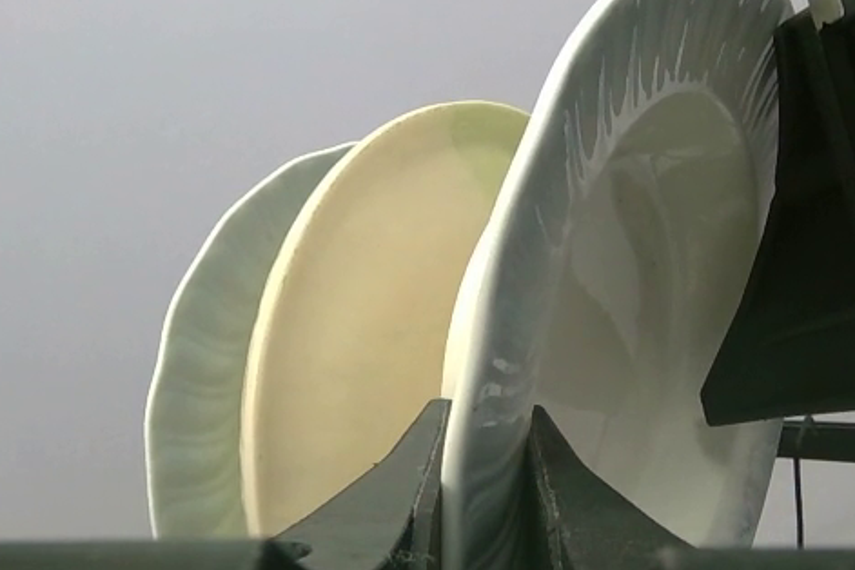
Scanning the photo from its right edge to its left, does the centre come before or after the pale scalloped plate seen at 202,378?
before
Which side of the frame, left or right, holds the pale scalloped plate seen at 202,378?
left
